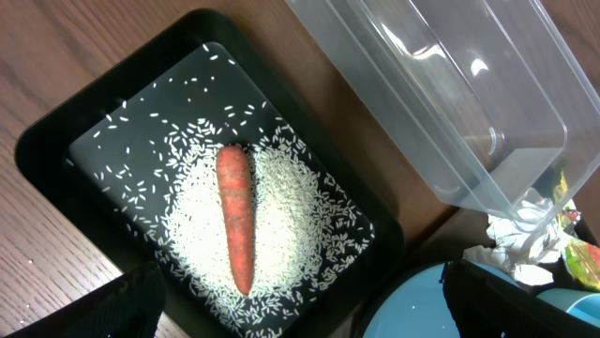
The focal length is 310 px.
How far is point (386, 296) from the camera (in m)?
0.29
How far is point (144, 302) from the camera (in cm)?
8.7
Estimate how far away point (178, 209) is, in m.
0.27
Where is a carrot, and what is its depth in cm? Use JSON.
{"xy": [232, 163], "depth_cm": 25.3}
